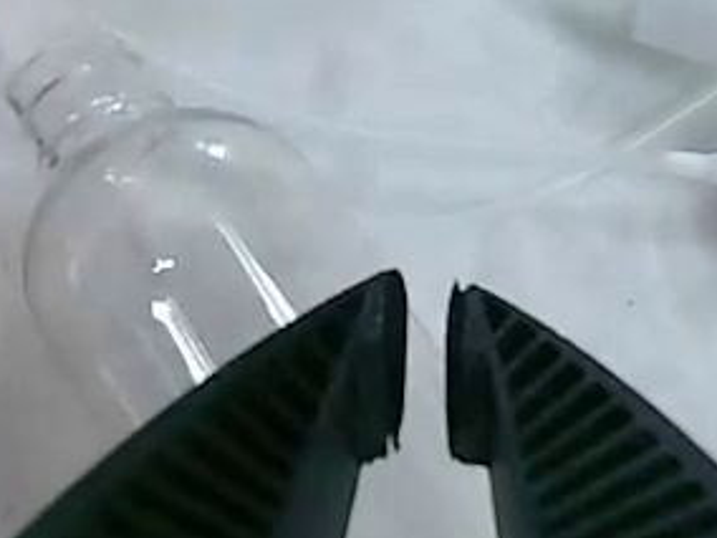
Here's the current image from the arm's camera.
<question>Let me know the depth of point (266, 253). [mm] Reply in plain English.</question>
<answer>Looking through the camera, point (266, 253) is about 189 mm away.</answer>
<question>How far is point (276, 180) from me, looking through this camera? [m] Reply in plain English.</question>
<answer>Measured from the camera, point (276, 180) is 0.193 m away.</answer>
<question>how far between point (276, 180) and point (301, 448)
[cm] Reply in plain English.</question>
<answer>distance from point (276, 180) to point (301, 448) is roughly 8.9 cm</answer>
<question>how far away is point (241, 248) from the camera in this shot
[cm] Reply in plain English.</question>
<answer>From the lens, point (241, 248) is about 19.0 cm away.</answer>
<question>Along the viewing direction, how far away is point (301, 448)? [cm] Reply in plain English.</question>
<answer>Point (301, 448) lies at roughly 11.0 cm from the camera.</answer>
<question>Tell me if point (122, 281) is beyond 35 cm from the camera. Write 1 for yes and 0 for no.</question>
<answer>0</answer>
